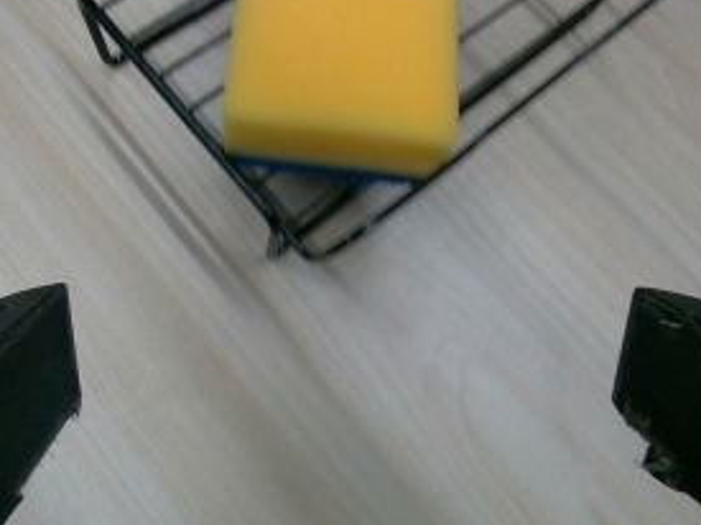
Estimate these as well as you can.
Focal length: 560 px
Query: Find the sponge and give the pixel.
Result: 342,62
